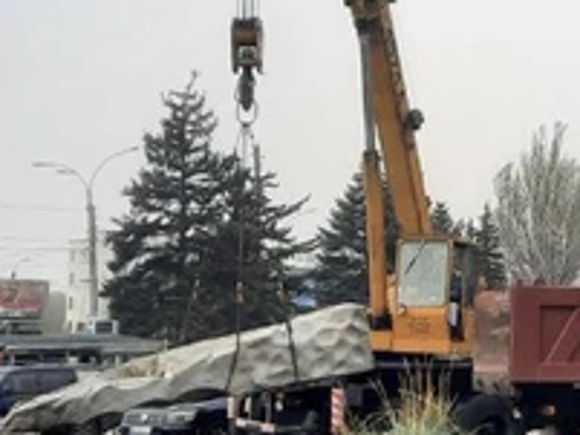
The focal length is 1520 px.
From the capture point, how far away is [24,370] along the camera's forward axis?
33.3 meters

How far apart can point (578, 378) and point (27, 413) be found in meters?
11.2

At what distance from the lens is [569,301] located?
18.0 m

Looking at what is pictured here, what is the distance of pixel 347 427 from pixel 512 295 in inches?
201

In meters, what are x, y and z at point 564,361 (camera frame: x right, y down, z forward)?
(3.26, 1.73, 17.96)

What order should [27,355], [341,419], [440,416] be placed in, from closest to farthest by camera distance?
1. [440,416]
2. [341,419]
3. [27,355]

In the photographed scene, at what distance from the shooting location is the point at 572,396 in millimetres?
18237

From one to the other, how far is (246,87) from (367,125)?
3.06 meters

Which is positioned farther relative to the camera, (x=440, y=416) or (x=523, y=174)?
(x=523, y=174)

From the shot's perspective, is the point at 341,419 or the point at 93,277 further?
the point at 93,277

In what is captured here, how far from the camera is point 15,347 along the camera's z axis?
50411 mm

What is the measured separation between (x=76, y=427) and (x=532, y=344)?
1202 cm

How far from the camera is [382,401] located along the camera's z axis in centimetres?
2257

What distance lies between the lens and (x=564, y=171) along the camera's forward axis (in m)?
72.0

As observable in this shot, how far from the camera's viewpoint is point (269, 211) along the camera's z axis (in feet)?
224

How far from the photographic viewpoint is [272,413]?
23868mm

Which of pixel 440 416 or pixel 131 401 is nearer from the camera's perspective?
pixel 440 416

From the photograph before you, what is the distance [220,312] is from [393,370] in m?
40.1

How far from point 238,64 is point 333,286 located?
168 ft

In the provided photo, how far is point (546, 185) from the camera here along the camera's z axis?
71.7 metres

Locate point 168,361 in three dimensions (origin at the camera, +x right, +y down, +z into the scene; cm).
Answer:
(-199, 239, 2569)

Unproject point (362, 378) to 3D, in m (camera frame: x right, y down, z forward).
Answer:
(1.10, 2.46, 23.18)

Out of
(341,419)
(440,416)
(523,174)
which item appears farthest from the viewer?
(523,174)
